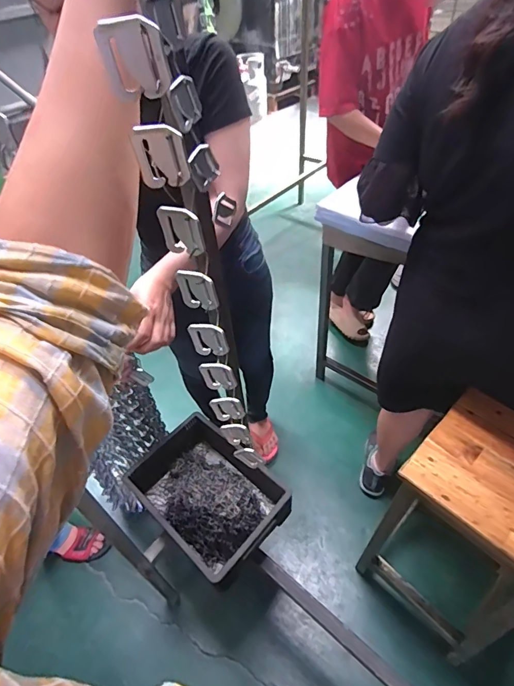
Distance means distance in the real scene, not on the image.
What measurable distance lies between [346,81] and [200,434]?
3.524 feet

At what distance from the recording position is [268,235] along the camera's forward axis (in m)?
2.46

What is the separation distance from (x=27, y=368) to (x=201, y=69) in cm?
63.1

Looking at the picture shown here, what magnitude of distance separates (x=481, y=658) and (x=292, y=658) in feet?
1.54

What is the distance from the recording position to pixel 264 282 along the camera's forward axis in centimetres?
98.8

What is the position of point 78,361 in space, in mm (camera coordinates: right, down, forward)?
(-105, 11, 232)

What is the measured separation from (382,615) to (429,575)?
171 mm

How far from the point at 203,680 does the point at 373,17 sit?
5.914ft

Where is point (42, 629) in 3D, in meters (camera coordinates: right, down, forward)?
(-0.612, 0.815, 1.147)

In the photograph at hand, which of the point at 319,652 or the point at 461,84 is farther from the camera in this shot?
the point at 319,652

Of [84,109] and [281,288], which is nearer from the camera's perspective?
[84,109]

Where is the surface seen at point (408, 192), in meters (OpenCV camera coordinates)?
(0.314, -0.312, 0.820)

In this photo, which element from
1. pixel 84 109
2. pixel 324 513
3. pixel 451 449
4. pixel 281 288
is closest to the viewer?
pixel 84 109

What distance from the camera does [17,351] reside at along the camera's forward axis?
0.20 meters

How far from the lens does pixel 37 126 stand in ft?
0.80

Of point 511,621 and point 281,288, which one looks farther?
point 281,288

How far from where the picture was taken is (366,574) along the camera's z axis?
1188mm

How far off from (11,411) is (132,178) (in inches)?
6.36

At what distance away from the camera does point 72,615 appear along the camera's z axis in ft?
3.83

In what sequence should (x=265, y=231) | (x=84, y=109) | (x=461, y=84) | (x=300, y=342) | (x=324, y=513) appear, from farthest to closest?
1. (x=265, y=231)
2. (x=300, y=342)
3. (x=324, y=513)
4. (x=461, y=84)
5. (x=84, y=109)

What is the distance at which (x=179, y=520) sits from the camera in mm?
931

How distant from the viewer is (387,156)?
0.72 m

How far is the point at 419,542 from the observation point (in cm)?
123.8
